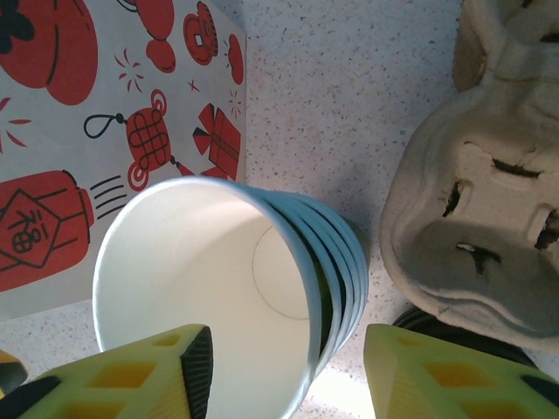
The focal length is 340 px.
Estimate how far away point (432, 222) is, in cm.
18.6
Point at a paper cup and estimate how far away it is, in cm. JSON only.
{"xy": [196, 250], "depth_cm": 16.7}
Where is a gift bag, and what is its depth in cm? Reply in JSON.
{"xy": [123, 92], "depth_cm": 18.3}
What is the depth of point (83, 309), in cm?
40.0
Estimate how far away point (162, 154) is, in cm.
21.2
